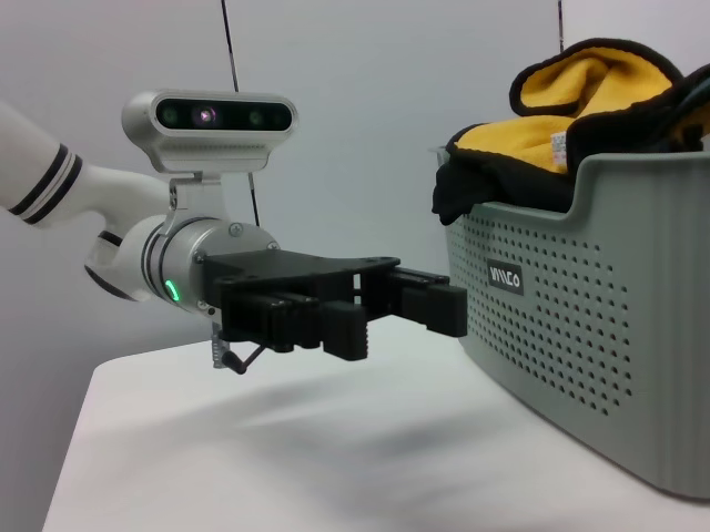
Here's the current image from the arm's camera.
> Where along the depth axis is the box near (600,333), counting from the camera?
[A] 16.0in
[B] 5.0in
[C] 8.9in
[A]
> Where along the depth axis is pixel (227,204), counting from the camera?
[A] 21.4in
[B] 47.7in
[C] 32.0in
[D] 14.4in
[C]
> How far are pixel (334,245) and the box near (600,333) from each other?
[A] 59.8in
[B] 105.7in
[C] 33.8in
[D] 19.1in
[D]
